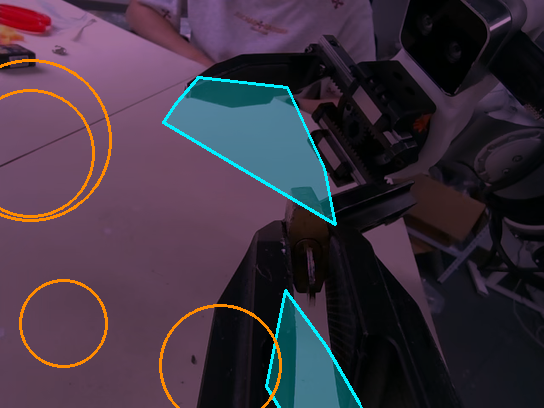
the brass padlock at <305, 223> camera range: 9 centimeters
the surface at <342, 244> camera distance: 8 centimeters
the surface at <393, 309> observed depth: 6 centimeters
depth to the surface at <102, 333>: 18 centimeters
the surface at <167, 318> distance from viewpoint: 20 centimeters
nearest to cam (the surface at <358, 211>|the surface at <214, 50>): The surface at <358, 211>
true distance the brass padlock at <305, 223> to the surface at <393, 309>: 3 centimeters
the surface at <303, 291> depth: 9 centimeters
